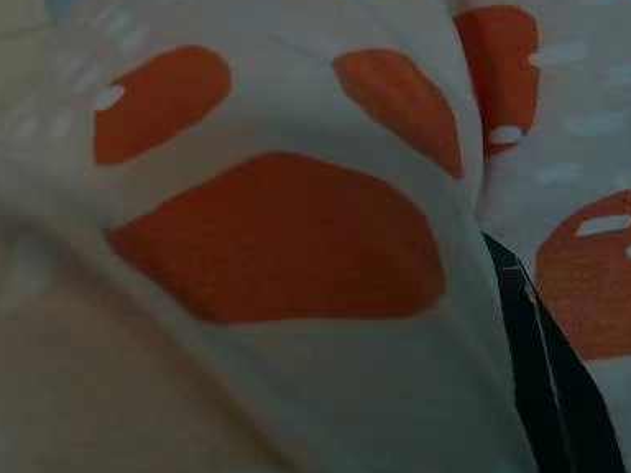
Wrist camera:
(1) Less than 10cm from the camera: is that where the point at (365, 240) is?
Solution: yes
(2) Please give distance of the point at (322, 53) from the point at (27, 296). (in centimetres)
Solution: 4.5
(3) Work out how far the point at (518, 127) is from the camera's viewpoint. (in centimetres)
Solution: 10.3
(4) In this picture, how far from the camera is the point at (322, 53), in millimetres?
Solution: 88
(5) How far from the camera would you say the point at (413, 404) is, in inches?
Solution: 2.4
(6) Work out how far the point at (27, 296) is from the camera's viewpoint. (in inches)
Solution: 2.8
